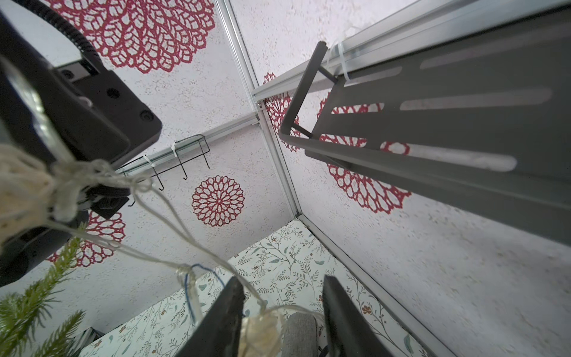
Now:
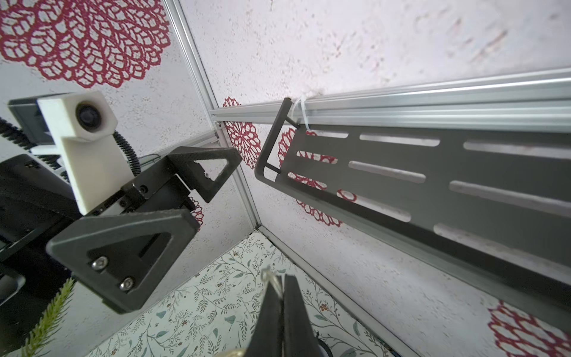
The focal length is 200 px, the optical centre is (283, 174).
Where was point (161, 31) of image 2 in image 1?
[206, 14]
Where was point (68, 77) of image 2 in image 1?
[131, 64]
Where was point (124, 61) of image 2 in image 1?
[175, 46]
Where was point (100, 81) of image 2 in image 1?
[155, 67]
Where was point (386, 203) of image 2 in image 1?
[463, 147]
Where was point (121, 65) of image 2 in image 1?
[172, 50]
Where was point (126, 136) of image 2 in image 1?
[176, 118]
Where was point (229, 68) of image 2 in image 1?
[266, 38]
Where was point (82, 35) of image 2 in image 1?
[141, 25]
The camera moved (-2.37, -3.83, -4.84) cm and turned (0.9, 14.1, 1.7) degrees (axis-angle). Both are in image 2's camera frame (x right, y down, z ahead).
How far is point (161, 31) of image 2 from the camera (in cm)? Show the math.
Same point in image 1: (206, 14)
Lens distortion: small, but non-square pixels can throw off triangulation
Depth: about 54.3 cm
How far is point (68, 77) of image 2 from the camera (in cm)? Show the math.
Same point in image 1: (131, 64)
Lens distortion: small, but non-square pixels can throw off triangulation
Depth: about 45.9 cm
